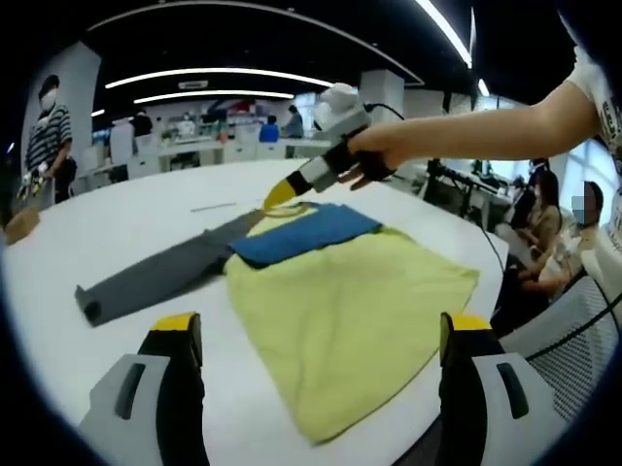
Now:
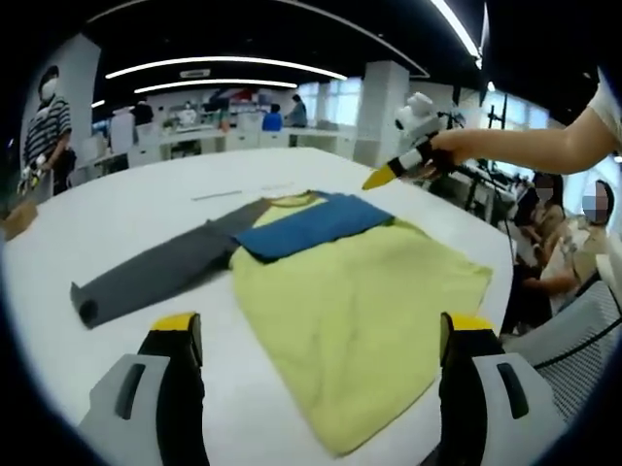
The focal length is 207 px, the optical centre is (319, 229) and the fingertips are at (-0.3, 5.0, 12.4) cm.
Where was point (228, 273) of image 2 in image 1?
[223, 278]
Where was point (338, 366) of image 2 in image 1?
[322, 364]
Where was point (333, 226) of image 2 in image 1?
[323, 234]
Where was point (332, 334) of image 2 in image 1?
[318, 335]
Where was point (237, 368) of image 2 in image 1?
[230, 364]
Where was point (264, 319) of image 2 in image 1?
[256, 320]
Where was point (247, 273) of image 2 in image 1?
[240, 278]
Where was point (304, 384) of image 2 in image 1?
[291, 382]
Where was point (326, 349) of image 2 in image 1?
[311, 349]
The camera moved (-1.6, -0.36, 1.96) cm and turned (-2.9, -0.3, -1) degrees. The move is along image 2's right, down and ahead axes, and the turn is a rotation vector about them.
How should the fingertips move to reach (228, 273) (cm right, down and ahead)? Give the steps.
Same point in image 1: (223, 278)
Lens distortion: small
Without the rotation = (223, 278) rotated by (2.9, 0.3, 1) degrees = (225, 265)
Disparity in y = 265 - 273 = -8 px, too small to triangulate
Estimated depth ~ 24.3 cm
Right of the camera ~ -11.6 cm
Down from the camera ~ 5.6 cm
Offset = (right, down, depth) - fingertips = (-11.6, 5.6, 24.3) - (-0.3, 5.0, 12.4) = (-11.3, 0.6, 11.9) cm
Would the fingertips close on that exact spot? no
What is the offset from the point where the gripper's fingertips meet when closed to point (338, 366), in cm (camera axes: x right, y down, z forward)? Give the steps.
Same point in image 1: (322, 364)
Lens distortion: too large to triangulate
Estimated depth ~ 15.3 cm
Right of the camera ~ 1.7 cm
Down from the camera ~ 12.1 cm
Offset = (right, down, depth) - fingertips = (1.7, 12.1, 15.3) - (-0.3, 5.0, 12.4) = (2.0, 7.1, 2.9) cm
Would the fingertips close on that exact spot? no
